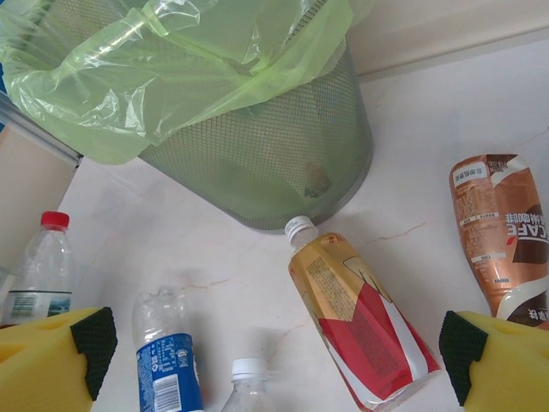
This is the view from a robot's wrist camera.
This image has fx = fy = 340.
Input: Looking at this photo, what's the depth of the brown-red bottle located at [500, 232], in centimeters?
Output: It's about 24.8 cm away.
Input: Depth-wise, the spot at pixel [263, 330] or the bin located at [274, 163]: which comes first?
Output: The bin located at [274, 163] is closer.
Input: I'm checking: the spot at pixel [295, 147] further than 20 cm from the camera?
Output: yes
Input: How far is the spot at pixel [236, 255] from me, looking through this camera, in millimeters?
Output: Around 421 mm.
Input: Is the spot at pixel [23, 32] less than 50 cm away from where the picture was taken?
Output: yes
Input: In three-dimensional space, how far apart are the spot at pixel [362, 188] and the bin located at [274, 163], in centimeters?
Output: Around 14.2 cm, point to point.
